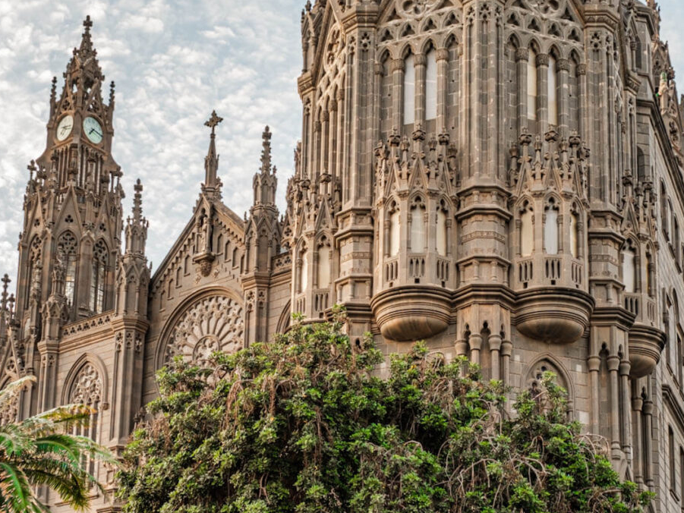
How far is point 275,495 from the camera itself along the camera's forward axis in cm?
3049

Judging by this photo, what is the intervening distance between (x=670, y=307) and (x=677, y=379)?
2.37 meters

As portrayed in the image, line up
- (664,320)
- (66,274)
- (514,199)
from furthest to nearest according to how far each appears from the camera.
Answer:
(66,274) > (664,320) > (514,199)

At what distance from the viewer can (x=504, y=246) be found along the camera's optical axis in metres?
39.0

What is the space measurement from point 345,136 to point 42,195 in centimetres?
2460

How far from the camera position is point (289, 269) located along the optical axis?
157 ft

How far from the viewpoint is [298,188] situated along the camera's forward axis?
42772mm

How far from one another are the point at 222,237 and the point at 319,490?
2318cm

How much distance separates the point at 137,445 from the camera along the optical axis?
109ft

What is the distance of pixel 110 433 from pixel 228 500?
21511 millimetres

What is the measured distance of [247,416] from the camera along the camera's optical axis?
102ft

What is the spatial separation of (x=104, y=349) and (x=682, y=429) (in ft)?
67.9

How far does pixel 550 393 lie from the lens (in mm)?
33355

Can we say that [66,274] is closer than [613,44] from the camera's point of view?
No

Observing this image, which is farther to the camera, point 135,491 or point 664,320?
point 664,320

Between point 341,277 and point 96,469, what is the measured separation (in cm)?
1754

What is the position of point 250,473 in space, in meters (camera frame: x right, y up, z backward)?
(-1.91, -4.50, -30.83)

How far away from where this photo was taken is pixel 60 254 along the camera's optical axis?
6109 cm

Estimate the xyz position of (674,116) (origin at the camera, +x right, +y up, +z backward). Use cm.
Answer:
(1310, 552, -5868)

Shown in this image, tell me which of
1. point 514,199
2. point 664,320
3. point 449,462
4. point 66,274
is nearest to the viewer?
point 449,462

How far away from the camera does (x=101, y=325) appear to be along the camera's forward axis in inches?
2151

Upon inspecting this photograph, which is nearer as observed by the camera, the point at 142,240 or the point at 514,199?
the point at 514,199

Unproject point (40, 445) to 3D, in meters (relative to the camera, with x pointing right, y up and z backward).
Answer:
(-6.23, -3.90, -30.69)
